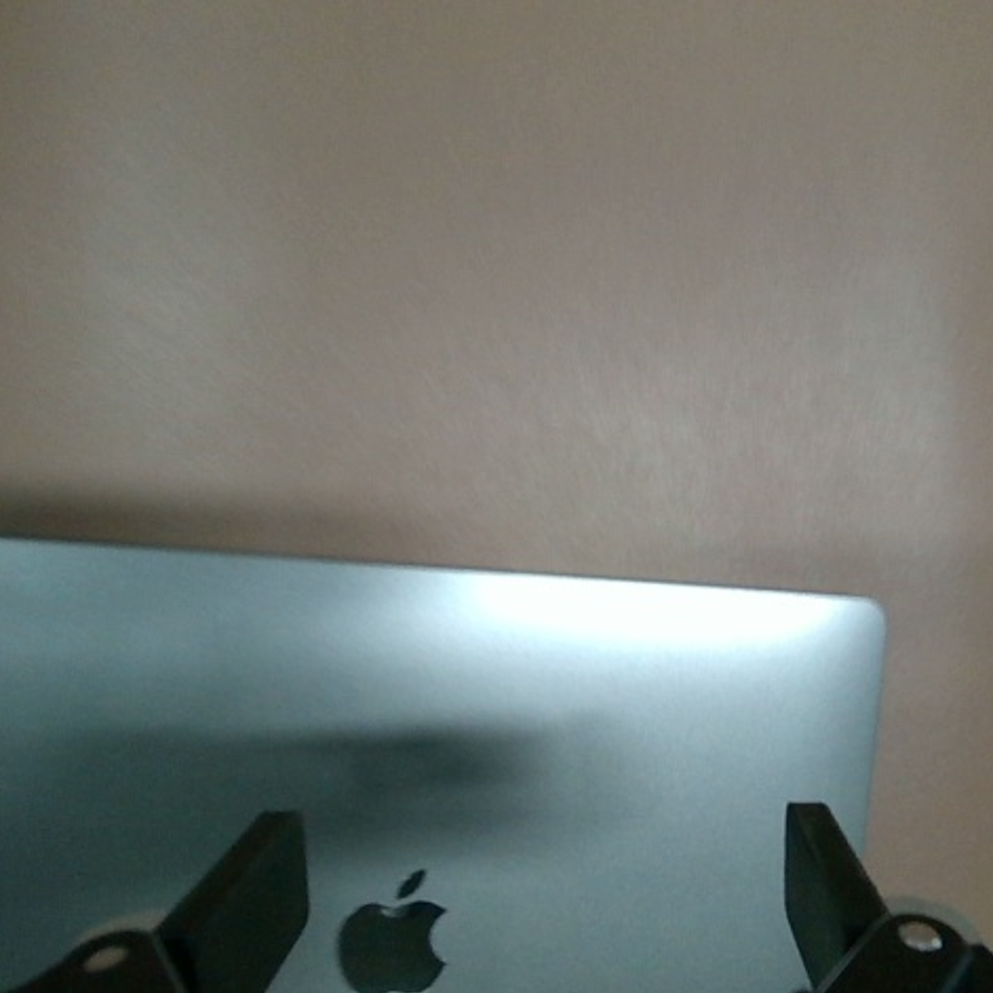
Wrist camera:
what's the forward distance to the laptop seen at (553, 698) from the fingertips along the approach axis

8.1cm forward.

